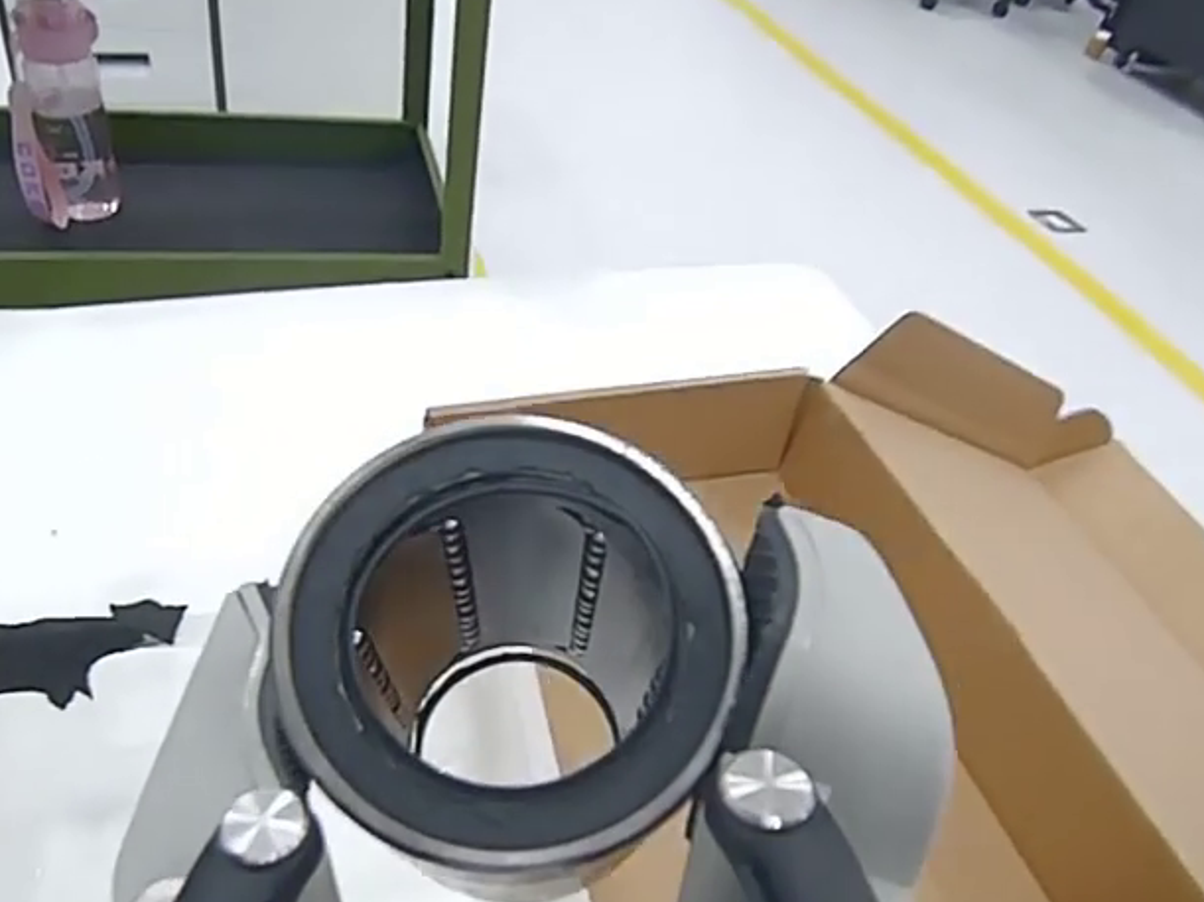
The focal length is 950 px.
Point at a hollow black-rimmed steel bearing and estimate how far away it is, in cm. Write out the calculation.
Pixel: (511, 479)
Edges: (372, 834), (648, 457)
Apparent span = sqrt((648 - 372)**2 + (834 - 457)**2) = 467 px
Physical span ~ 5.2 cm
Distance = focal length * physical span / apparent span = 950 * 5.2 / 467 = 10.6 cm
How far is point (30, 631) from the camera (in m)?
0.30
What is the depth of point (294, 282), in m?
0.90
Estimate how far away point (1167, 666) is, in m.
0.44
